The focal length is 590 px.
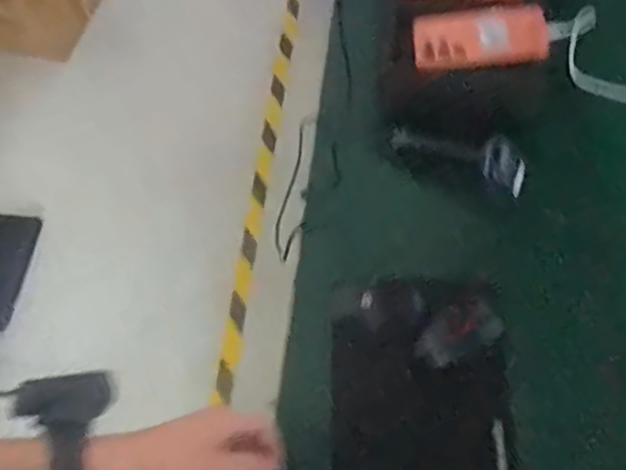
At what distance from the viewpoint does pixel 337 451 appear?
2.165 ft

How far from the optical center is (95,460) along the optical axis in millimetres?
477

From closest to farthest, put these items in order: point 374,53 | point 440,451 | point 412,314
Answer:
point 440,451 → point 412,314 → point 374,53

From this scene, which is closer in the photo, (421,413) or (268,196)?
(421,413)

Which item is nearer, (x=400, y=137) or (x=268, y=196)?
(x=400, y=137)

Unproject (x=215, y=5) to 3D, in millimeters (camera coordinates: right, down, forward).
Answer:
(-301, -721, 1871)

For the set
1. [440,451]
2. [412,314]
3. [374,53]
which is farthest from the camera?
[374,53]

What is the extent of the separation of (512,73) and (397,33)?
0.520 feet

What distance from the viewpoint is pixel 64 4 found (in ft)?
5.32

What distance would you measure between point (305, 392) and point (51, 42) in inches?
57.03

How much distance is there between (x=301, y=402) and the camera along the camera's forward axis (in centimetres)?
69.8

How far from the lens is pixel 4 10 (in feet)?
5.13

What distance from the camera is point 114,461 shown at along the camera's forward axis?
0.48 metres

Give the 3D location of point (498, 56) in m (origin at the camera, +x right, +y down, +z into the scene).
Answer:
(0.235, -0.226, 0.722)

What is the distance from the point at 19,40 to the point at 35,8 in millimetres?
131

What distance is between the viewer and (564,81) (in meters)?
0.70

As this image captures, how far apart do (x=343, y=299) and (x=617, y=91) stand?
1.310ft

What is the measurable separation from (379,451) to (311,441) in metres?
0.08

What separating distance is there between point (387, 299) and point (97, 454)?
0.36 m

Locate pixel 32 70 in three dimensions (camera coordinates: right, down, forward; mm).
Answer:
(-797, -475, 1774)

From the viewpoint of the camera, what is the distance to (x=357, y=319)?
720mm

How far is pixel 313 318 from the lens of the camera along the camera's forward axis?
2.437ft

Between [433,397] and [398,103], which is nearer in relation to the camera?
[433,397]
